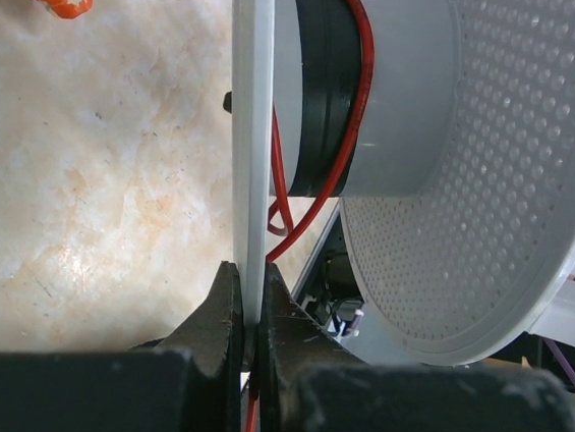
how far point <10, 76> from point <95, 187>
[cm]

9.8 cm

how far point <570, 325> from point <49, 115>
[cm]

50.6 cm

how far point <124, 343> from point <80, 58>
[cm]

23.2 cm

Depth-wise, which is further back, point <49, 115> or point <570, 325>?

point <570, 325>

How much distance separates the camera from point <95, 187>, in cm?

33.7 cm

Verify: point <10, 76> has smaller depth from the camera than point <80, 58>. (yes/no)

yes

